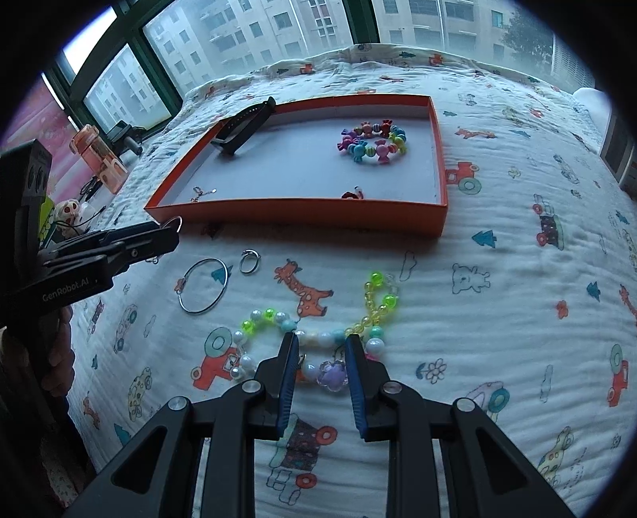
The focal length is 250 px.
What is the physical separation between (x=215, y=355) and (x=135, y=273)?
16.0 cm

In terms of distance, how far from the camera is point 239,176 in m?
0.24

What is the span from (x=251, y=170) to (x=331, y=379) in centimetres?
22.2

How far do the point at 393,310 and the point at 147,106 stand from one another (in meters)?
1.03

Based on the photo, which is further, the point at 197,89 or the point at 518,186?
the point at 197,89

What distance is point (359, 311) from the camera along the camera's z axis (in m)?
0.14

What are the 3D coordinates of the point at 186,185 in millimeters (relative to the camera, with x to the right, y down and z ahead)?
(-175, -119, 272)

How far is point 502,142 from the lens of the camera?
0.591ft

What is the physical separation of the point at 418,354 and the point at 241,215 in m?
0.16

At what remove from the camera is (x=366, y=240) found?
160mm

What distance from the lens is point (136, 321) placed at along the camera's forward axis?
7.10 inches

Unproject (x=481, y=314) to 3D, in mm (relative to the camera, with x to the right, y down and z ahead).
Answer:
(92, 22, 116)

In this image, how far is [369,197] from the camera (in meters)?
0.18

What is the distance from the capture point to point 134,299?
195 mm

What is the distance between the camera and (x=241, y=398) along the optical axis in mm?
67

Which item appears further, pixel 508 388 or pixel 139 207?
pixel 139 207

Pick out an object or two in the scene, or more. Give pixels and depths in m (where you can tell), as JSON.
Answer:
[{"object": "beaded necklace", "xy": [319, 338]}, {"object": "orange tray", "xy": [319, 215], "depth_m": 0.162}, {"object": "purple flower bead", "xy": [333, 376], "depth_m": 0.119}]

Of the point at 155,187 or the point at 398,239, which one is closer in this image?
the point at 398,239
